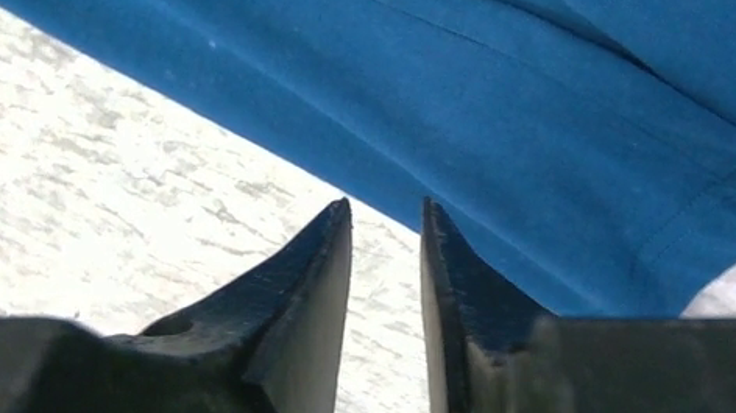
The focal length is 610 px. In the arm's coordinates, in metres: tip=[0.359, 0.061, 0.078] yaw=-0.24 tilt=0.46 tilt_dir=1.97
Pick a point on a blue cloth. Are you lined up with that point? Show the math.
Blue cloth: at (574, 5)
Where the gripper would land: (446, 106)
Offset right in the image ≈ 0.036 m
Offset up in the image ≈ 0.038 m
Image right, in the arm's axes = (cos(yaw), sin(yaw)) = (cos(-0.24), sin(-0.24)) = (0.971, -0.238)
Image up, in the arm's axes = (-sin(yaw), cos(yaw)) = (0.238, 0.971)
Move = offset right × image right + offset up × image up = 0.036 × (0.971, -0.238) + 0.038 × (0.238, 0.971) = (0.044, 0.028) m
Target = tip + move = (0.359, 0.061) + (0.044, 0.028) = (0.403, 0.089) m
Distance to move = √(0.044² + 0.028²) = 0.052 m
Lined up (within 0.02 m)? 0.052 ≥ 0.02, so no
